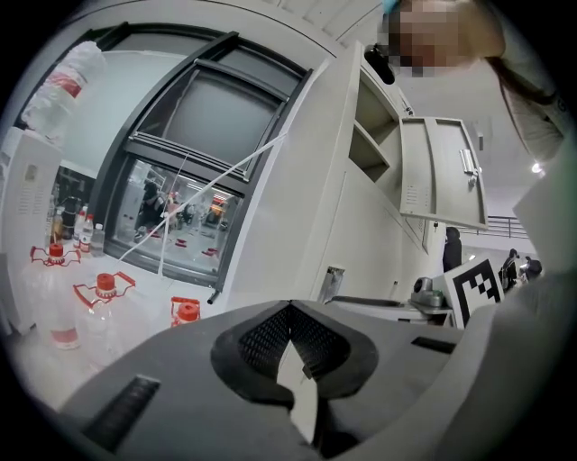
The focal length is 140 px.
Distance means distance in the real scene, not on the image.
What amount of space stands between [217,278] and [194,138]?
0.975 m

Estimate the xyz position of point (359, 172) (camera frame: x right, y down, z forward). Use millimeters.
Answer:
(125, -103, 216)

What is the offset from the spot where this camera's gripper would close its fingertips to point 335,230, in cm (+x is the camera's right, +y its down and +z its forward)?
(6.2, -5.4, 8.5)

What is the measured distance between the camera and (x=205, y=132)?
75.1 centimetres

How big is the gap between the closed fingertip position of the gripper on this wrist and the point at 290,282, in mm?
73

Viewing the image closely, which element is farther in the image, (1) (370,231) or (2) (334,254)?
(1) (370,231)

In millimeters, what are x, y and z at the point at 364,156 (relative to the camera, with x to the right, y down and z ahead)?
(265, -259, 404)

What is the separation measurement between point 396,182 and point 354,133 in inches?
7.95

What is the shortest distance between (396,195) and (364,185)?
229mm

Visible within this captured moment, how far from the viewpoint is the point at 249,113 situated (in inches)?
33.73

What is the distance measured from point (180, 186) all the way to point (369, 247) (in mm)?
968

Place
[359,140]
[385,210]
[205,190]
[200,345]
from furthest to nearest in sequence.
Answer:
[205,190], [359,140], [385,210], [200,345]

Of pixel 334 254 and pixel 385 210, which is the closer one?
pixel 334 254

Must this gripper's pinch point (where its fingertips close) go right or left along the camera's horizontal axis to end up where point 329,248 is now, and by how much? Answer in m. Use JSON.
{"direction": "right", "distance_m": 0.051}

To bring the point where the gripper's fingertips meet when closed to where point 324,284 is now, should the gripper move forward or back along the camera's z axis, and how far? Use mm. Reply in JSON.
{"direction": "forward", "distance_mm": 81}

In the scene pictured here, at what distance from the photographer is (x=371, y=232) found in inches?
9.50

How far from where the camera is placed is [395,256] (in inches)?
12.14

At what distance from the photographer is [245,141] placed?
87.4 centimetres

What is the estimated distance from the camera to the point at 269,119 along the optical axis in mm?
923

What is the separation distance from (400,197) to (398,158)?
162 mm

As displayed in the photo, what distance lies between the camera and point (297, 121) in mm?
494

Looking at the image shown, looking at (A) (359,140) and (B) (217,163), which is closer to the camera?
(A) (359,140)

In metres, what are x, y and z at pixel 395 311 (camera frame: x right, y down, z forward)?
(0.098, 0.076, 0.095)

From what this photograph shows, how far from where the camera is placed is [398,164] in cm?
36.1

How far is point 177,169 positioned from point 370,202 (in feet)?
3.152

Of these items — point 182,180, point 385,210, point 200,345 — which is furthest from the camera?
point 182,180

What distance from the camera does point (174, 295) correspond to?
51.2 cm
